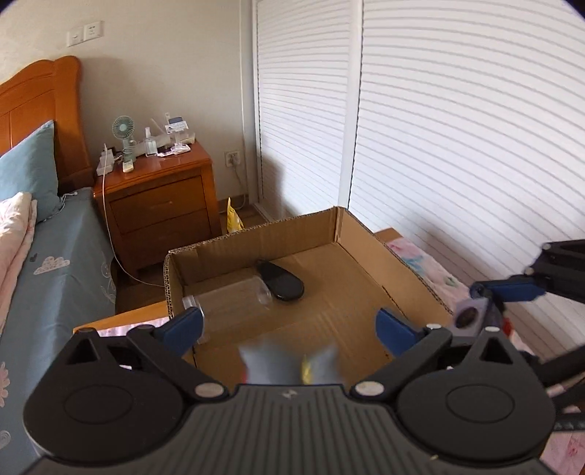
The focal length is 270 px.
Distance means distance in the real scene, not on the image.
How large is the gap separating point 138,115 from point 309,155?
2.681ft

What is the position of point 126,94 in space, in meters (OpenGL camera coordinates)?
(-0.737, 0.682, -0.930)

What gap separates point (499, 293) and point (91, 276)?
0.885 metres

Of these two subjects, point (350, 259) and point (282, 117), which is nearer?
point (350, 259)

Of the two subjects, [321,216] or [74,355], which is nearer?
[74,355]

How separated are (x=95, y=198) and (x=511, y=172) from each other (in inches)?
46.02

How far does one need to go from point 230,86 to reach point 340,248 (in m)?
1.166

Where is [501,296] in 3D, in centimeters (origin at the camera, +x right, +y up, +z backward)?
(14.3, -3.4, -14.1)

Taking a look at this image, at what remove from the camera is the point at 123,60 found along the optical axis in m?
0.831

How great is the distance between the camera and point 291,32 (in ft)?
2.554

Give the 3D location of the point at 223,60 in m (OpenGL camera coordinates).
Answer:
(-0.322, 0.899, -1.074)

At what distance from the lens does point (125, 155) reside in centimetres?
94.5

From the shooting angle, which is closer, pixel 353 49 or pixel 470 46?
pixel 470 46

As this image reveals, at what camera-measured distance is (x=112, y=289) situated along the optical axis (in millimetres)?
798

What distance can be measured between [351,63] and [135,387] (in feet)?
2.463

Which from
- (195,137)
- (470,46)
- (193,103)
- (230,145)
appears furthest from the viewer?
(230,145)

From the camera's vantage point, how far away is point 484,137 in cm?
36.7

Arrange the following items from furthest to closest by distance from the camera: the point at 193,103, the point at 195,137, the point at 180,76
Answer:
1. the point at 195,137
2. the point at 193,103
3. the point at 180,76

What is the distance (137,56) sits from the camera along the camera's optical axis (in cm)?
85.8

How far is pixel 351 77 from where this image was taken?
1.959 ft

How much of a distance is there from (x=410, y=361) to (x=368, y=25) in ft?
2.330

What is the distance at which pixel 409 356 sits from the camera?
0.239ft

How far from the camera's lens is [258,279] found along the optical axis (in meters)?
0.290
